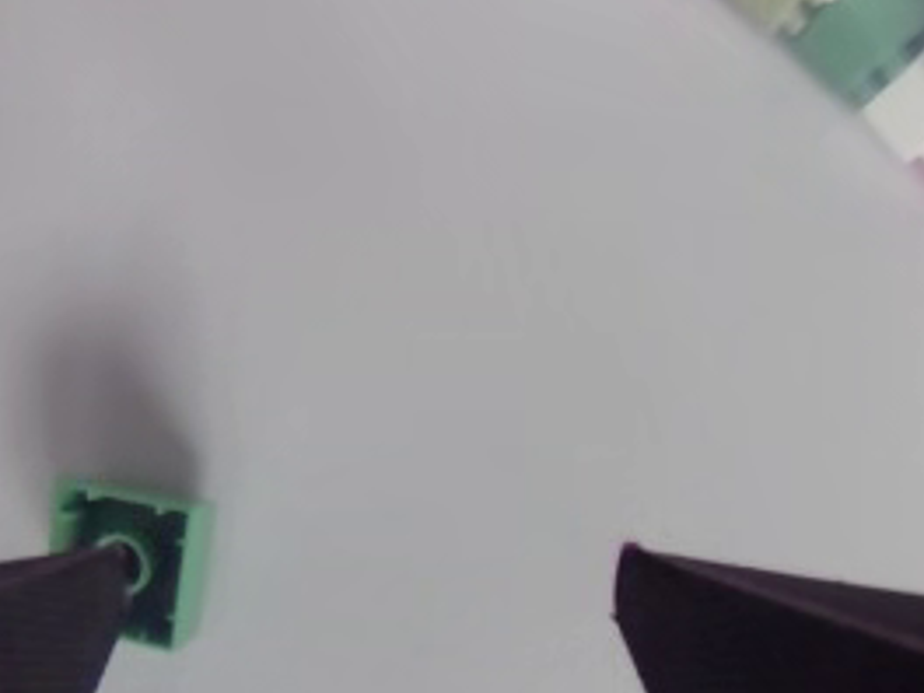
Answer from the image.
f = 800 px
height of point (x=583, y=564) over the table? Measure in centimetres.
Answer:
0.0
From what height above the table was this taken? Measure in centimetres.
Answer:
17.8
